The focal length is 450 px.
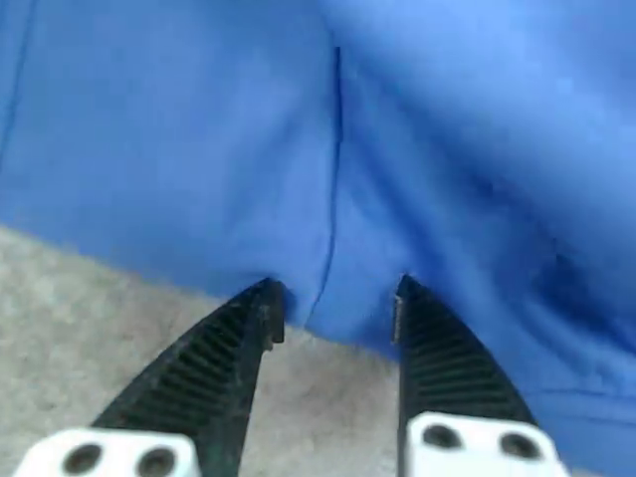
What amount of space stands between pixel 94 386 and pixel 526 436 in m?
0.114

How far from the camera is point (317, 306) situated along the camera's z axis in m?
0.126

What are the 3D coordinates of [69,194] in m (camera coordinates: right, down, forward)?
(-0.064, -0.011, 0.115)

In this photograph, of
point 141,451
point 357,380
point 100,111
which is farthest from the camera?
point 357,380

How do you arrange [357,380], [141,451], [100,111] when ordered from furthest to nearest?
[357,380] > [100,111] > [141,451]

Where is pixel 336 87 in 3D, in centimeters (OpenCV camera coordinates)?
(0.5, -3.8, 11.4)

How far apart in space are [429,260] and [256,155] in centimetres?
5.5

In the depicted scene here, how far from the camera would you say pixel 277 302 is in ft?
0.390

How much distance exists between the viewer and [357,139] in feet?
0.384

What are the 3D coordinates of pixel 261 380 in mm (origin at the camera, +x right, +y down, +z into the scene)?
(-16, 41, 131)

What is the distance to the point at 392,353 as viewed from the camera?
130mm

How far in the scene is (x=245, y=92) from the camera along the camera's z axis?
4.42 inches

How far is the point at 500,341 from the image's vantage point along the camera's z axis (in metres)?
0.131

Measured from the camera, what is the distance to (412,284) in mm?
121

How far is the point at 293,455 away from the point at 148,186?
0.306ft

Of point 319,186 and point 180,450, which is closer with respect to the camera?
point 180,450

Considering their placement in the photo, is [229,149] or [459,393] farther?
[229,149]

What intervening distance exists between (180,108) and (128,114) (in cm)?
1.3

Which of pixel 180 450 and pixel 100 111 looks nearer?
pixel 180 450

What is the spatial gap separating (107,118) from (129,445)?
7.6 cm

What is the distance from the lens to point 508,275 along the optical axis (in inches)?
4.95

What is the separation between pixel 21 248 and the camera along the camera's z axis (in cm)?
11.5

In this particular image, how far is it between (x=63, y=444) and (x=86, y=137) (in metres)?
0.072
